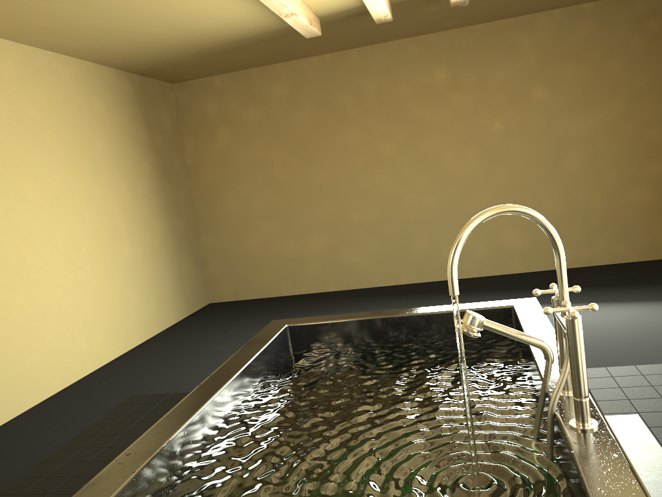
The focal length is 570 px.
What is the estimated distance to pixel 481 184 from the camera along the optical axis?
6.17 meters

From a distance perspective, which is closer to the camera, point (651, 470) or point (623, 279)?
point (651, 470)

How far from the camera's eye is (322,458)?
141cm

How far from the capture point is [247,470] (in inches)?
55.3

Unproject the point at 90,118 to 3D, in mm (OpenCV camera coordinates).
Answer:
(-2159, -1084, 5140)

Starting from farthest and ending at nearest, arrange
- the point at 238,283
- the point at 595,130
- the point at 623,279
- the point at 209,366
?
the point at 238,283, the point at 595,130, the point at 623,279, the point at 209,366

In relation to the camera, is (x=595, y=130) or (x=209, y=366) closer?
(x=209, y=366)

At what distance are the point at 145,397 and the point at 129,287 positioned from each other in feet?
5.64

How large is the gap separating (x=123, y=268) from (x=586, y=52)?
5.03 meters

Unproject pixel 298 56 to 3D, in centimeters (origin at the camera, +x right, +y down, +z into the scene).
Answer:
(-35, -200, 627)

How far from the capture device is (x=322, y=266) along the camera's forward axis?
668 centimetres

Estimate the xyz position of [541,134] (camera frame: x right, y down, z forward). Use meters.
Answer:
(2.20, -1.10, 5.98)

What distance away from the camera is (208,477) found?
1395 mm

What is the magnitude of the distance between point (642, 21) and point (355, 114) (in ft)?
9.78

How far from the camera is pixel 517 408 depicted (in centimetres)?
153

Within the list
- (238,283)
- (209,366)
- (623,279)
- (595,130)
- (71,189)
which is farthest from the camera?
(238,283)

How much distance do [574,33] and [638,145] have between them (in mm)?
1302

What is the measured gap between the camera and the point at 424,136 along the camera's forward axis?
6.23 meters

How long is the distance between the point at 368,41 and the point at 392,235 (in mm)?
2107

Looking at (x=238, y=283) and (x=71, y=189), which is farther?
(x=238, y=283)

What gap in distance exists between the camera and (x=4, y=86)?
4.19m

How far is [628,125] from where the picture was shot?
5793 millimetres

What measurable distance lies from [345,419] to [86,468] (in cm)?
202
